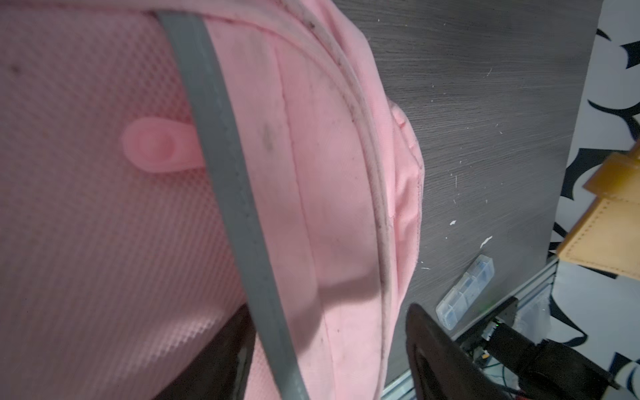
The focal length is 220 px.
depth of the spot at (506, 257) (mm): 428
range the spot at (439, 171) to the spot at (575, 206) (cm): 51.1
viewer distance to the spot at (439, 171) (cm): 28.1
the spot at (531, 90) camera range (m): 0.346
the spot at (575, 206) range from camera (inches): 20.7
